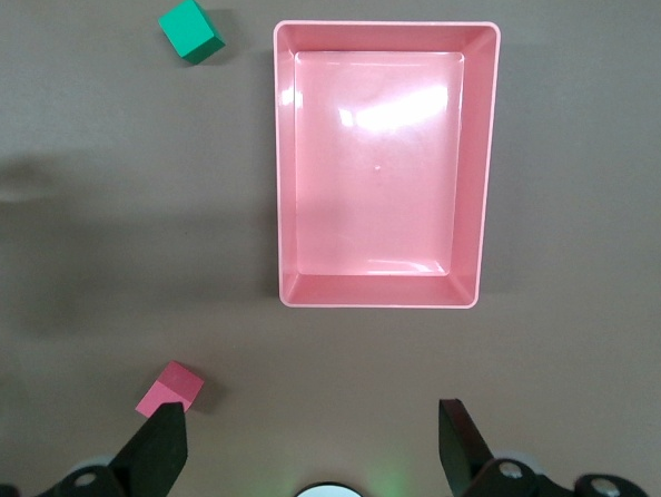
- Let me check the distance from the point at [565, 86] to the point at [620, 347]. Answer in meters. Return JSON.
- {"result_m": 0.390}
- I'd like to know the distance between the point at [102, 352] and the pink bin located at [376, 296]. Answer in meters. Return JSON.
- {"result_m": 0.434}
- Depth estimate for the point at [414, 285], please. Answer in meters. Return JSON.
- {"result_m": 0.579}
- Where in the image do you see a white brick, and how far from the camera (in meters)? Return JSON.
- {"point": null, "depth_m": null}
